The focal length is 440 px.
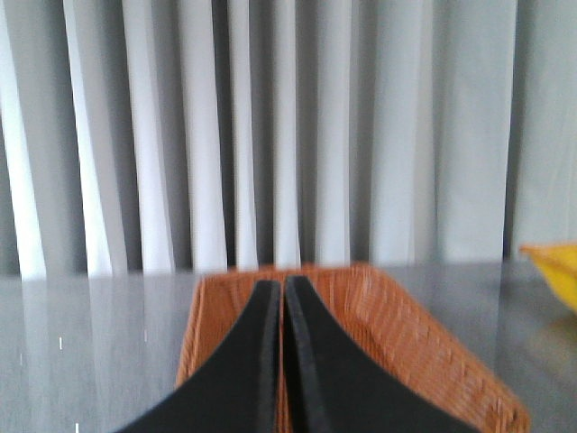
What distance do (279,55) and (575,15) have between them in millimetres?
477

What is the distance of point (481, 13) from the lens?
72.4 centimetres

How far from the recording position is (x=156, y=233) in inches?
30.26

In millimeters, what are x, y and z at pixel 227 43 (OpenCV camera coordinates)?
(-103, -256, 745)

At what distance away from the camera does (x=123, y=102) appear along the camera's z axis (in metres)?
0.76

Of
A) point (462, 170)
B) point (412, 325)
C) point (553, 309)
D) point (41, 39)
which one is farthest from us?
point (462, 170)

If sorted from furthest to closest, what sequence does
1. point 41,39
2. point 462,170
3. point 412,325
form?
point 462,170 > point 41,39 > point 412,325

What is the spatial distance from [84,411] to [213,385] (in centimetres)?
40.4

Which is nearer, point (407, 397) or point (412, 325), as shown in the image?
point (407, 397)

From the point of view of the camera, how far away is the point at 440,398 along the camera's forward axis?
36.9 centimetres

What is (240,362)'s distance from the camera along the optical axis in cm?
7.5

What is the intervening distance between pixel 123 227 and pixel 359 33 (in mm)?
524

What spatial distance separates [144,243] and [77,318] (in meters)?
0.20

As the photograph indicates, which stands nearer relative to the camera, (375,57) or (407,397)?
(407,397)

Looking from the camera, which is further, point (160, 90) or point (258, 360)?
point (160, 90)

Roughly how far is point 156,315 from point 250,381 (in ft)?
1.87

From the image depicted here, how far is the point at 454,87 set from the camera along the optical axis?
752 millimetres

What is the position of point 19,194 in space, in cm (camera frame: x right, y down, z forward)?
(-43.9, -0.3, 72.7)

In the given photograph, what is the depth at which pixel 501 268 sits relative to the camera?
78.1 centimetres

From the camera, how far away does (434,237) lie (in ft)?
2.73

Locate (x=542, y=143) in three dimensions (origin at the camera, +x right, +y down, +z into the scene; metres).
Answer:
(0.426, -0.088, 0.750)

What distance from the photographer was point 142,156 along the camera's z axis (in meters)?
0.74
